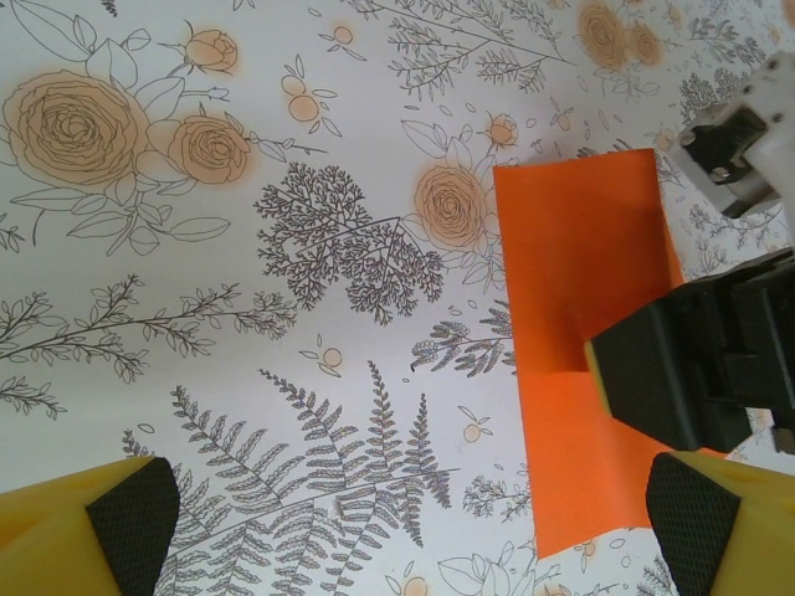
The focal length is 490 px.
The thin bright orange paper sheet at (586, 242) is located 20cm from the end effector's fingertips.
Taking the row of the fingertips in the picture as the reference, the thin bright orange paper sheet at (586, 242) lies above it.
